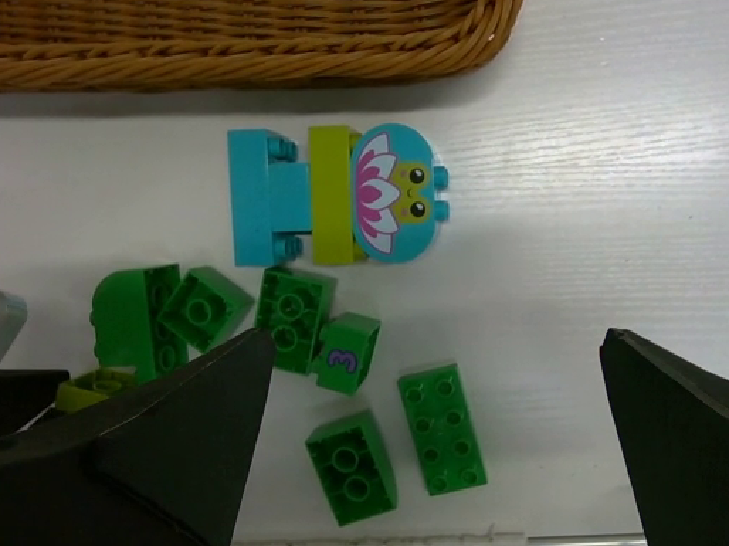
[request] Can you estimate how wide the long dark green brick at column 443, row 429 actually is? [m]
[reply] 0.031
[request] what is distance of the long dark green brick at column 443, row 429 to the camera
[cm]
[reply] 28.2
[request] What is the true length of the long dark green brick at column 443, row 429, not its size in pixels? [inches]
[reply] 2.5
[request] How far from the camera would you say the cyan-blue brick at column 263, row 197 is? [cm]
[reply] 25.7
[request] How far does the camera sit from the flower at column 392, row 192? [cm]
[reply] 25.2
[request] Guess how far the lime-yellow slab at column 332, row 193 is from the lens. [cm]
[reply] 25.4
